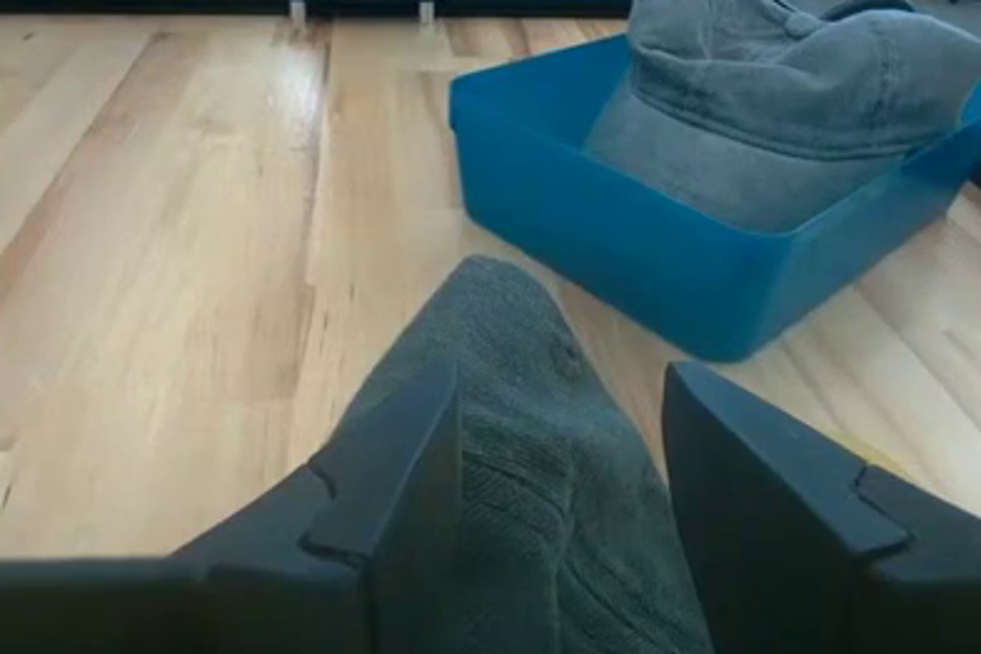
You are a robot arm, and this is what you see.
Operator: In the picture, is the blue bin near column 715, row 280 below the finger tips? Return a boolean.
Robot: False
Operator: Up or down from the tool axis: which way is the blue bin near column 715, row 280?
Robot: down
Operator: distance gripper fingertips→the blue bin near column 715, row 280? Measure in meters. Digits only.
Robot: 0.211
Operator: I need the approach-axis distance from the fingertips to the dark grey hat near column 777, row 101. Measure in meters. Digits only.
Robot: 0.274
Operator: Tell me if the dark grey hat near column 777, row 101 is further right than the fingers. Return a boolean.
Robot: True
